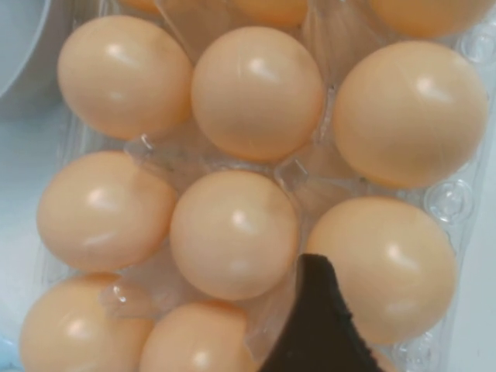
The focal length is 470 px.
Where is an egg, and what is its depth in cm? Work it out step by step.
Position in the image: (104, 217)
Endpoints: (53, 179), (155, 250)
Span in the image = √((155 - 53)² + (250 - 179)²) = 124 px
True span ≈ 4.4 cm
Depth = focal length · true span / span in the image = 470 · 4.4 / 124 = 16.7 cm
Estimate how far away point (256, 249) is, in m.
0.15
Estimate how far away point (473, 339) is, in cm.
18.1
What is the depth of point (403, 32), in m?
0.15
